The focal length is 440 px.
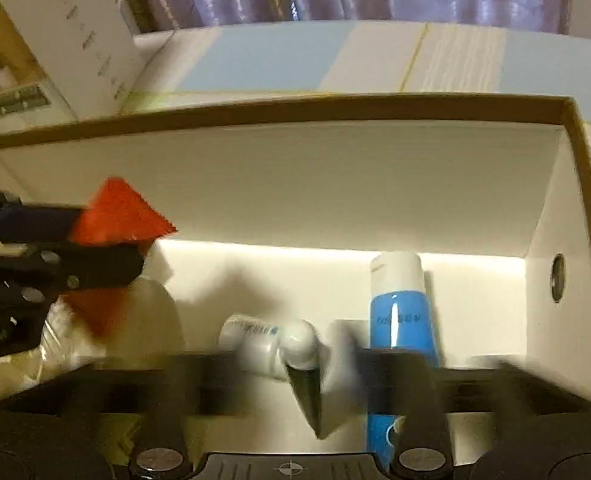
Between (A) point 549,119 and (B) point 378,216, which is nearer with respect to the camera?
(A) point 549,119

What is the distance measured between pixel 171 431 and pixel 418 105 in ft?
0.468

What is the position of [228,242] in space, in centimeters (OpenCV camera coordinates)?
(-4.3, 0.2, 28.6)

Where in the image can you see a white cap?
(397, 273)

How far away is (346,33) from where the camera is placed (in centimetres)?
39.7

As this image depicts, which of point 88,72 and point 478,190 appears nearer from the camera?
point 478,190

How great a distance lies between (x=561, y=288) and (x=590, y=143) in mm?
179

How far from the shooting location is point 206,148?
207 mm

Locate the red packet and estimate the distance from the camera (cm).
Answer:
(120, 216), 18.7 cm

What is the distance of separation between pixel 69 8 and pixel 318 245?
30.9cm

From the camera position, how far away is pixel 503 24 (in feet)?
3.706

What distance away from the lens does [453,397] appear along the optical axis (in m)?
0.078

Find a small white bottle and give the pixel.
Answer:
(272, 339)

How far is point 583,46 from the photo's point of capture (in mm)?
316

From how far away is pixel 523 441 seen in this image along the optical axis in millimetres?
58

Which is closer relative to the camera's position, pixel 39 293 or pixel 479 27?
pixel 39 293

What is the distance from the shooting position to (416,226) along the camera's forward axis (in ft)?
0.743

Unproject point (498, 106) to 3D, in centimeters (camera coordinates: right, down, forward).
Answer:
(7.7, -4.9, 15.1)

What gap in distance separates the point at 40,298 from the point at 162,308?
0.107 m

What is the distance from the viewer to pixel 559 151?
0.154 meters
